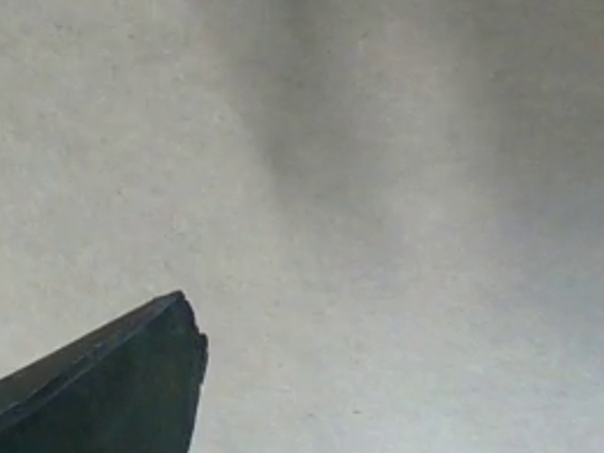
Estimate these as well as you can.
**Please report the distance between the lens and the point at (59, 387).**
11 centimeters

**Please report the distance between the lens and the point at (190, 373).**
15 centimeters

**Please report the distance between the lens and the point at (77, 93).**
19 centimeters

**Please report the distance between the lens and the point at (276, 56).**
16 centimeters

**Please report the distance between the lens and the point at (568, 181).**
15 centimeters

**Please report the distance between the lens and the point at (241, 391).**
22 centimeters

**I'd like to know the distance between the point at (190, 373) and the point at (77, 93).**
7 centimeters

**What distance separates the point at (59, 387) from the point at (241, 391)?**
11 centimeters

